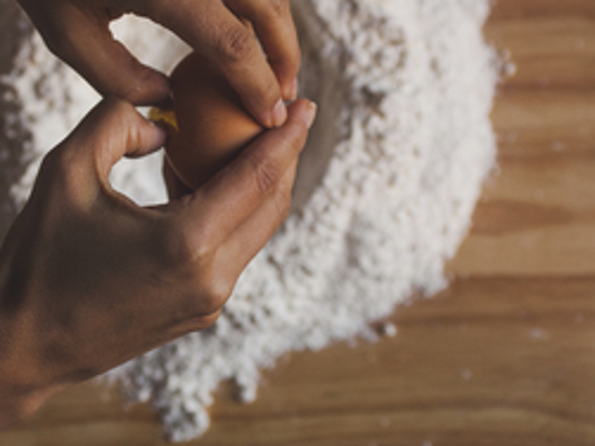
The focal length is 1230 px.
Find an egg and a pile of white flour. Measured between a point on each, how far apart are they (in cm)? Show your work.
Egg: at (205, 122), depth ≈ 48.2 cm
Pile of white flour: at (356, 79), depth ≈ 57.3 cm
Difference in the image plane ≈ 7.1 cm
Depth difference = 57.3 - 48.2 = 9.1 cm
Total distance = √(difference in the image plane² + depth difference²) = √(7.1² + 9.1²) = 11.5 cm
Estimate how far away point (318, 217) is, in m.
0.58
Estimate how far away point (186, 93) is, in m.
0.49
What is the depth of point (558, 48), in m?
0.62
